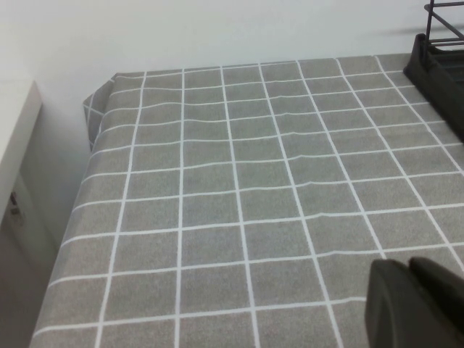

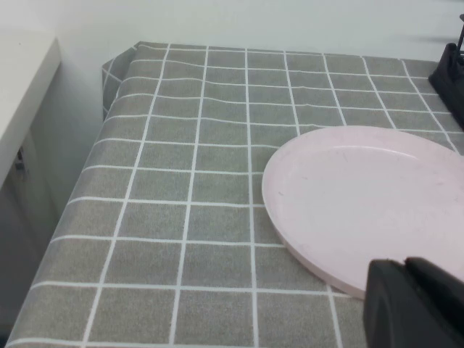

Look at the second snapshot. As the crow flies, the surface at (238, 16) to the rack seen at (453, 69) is 24.8 centimeters.
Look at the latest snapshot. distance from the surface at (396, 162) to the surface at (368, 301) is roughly 30.8 centimeters
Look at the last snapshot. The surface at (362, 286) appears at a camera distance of 27.9 centimeters.
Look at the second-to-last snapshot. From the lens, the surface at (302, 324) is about 27.6 centimeters away.
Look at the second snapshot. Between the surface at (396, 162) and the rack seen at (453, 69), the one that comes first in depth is the surface at (396, 162).
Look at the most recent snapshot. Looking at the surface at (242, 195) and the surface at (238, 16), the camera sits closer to the surface at (242, 195).
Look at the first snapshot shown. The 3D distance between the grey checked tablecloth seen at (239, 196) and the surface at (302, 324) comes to 12.9 centimeters.
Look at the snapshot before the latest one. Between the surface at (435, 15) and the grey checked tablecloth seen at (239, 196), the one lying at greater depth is the surface at (435, 15).
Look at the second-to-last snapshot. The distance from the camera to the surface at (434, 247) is 31.7 centimeters.
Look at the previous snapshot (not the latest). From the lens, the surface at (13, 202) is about 57.8 centimeters away.
